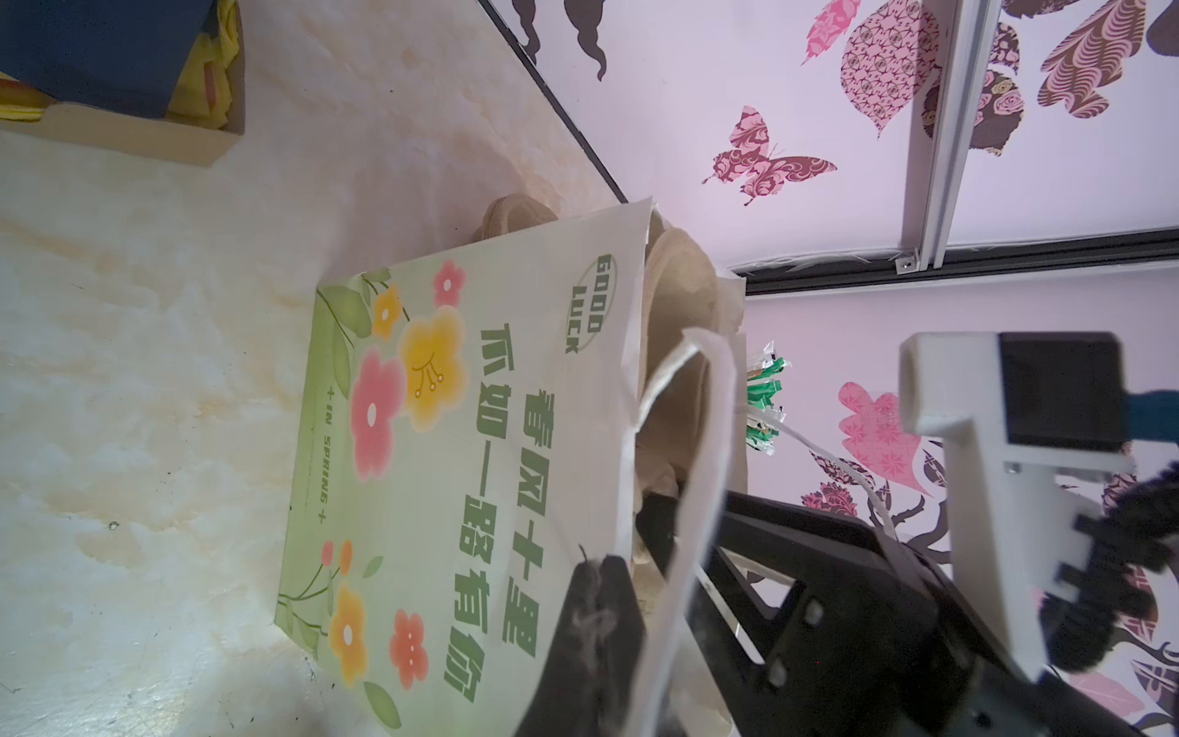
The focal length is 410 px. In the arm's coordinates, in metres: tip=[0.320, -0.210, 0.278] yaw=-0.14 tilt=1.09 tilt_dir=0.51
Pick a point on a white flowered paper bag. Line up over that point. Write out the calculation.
White flowered paper bag: pixel (464, 462)
Spot straight below the gripper: (201, 473)
Error right in the picture ≈ 0.033 m
Error up in the picture ≈ 0.017 m
Picture right, in the arm's axes = (cos(yaw), sin(yaw)) = (cos(-0.14), sin(-0.14)) = (0.990, -0.140)
Picture up, in the arm's axes = (-sin(yaw), cos(yaw)) = (0.140, 0.990)
Move = error right × picture right + error up × picture up = 0.033 × (0.990, -0.140) + 0.017 × (0.140, 0.990) = (0.035, 0.012) m
Goal = tip + move = (0.320, -0.210) + (0.035, 0.012) = (0.355, -0.198) m
Distance to move = √(0.035² + 0.012²) = 0.037 m
Lined up before the move (within 0.02 m)? 0.037 ≥ 0.02, so no
